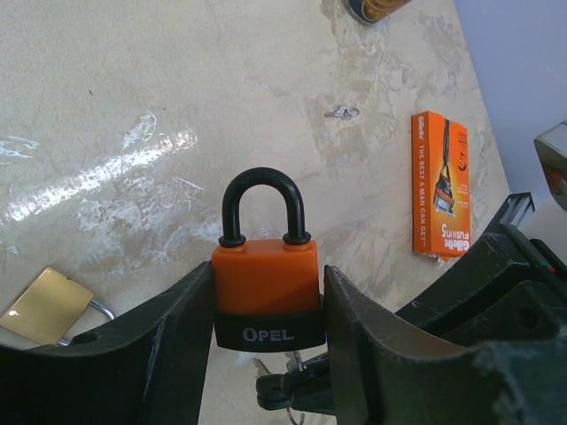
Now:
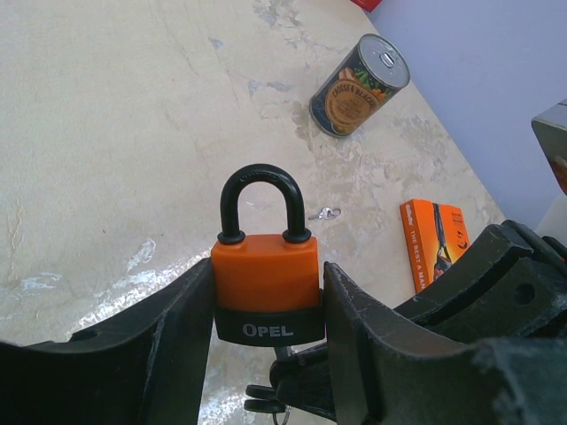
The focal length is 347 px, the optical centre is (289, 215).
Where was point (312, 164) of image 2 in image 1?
[333, 50]
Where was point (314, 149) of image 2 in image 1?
[338, 32]
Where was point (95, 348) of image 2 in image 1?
on the gripper
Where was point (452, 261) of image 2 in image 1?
[451, 182]
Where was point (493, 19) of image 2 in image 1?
out of view
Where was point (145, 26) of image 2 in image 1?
out of view
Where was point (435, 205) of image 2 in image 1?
[446, 121]
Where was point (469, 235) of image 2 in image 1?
[470, 158]
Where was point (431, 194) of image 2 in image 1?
[441, 108]
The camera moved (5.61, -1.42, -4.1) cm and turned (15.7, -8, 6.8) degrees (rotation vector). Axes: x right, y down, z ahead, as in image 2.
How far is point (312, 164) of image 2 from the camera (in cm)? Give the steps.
Same point in image 1: (333, 50)
Lens distortion: small
With the camera's turn undone = (333, 50) rotated by (-15.7, 8, -6.8) degrees = (364, 147)
Parallax in x = 364 - 312 = 52 px
Pixels from centre = 364 - 289 = 75 px
Depth = (focal length * move right - pixels from centre * move ahead) / parallax = (347 * 5.61 - 75 * (-4.1)) / 52 = (1946.67 - (-307.5)) / 52 = 2254.17 / 52 = 43.3 cm
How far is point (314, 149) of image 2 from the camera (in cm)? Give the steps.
Same point in image 1: (338, 32)
Lens distortion: small
With the camera's turn undone = (338, 32) rotated by (-15.7, 8, -6.8) degrees = (366, 131)
Parallax in x = 366 - 314 = 52 px
Pixels from centre = 366 - 289 = 77 px
Depth = (focal length * move right - pixels from centre * move ahead) / parallax = (347 * 5.61 - 77 * (-4.1)) / 52 = (1946.67 - (-315.7)) / 52 = 2262.37 / 52 = 43.5 cm
